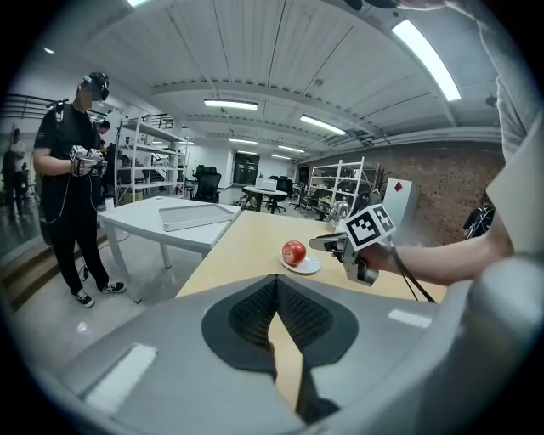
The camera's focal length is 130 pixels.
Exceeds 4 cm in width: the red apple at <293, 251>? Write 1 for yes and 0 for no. 1
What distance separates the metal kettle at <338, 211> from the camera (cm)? 77.5 cm or so.
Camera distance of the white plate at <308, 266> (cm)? About 40.6 cm.
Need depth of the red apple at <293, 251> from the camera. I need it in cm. 38.3 cm, roughly.
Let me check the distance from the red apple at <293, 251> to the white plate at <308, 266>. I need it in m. 0.085 m
